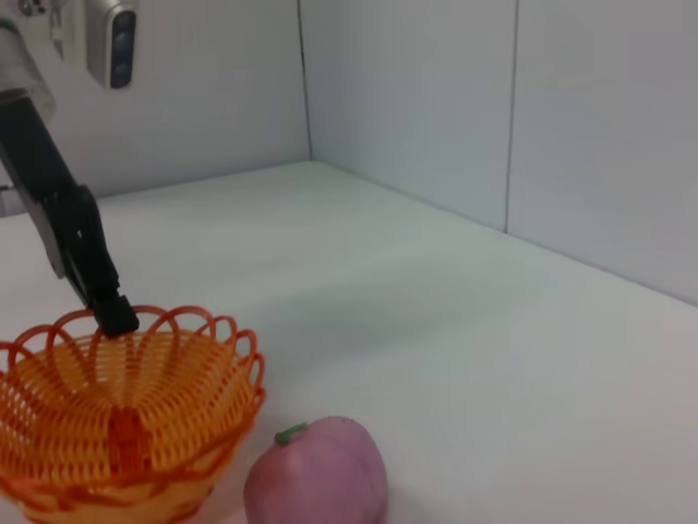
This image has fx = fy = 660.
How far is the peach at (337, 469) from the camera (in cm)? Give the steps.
Physical span ≈ 5.9 cm
Opposite edges: (250, 469), (385, 469)
Span in pixels = 385 - 250 = 135 px
Depth = focal length * physical span / span in pixels = 660 * 5.9 / 135 = 28.8 cm
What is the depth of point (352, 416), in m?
0.375
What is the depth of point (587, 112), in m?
0.511
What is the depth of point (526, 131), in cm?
56.9
